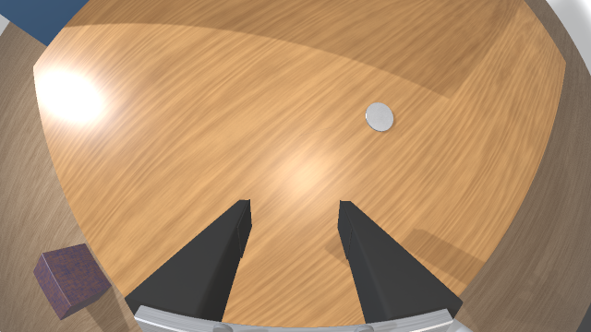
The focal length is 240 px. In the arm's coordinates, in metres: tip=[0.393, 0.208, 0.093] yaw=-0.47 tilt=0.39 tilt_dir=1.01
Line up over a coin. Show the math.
Coin: pixel (379, 116)
Going straight down, the gripper lands at: (293, 209)
Gap right in the picture ~ 0.065 m
Gap up in the picture ~ 0.070 m
Picture right, in the arm's axes = (cos(yaw), sin(yaw)) = (cos(-0.47), sin(-0.47)) = (0.892, -0.453)
Picture up, in the arm's axes = (-sin(yaw), cos(yaw)) = (0.453, 0.892)
Move = gap right * picture right + gap up * picture up = 0.065 * (0.892, -0.453) + 0.070 * (0.453, 0.892) = (0.090, 0.033) m
New position = tip + move = (0.393, 0.208) + (0.090, 0.033) = (0.483, 0.241) m
Length of the move = sqrt(0.090**2 + 0.033**2) = 0.096 m
Lined up before moving (within 0.02 m)? 0.096 >= 0.02, so no
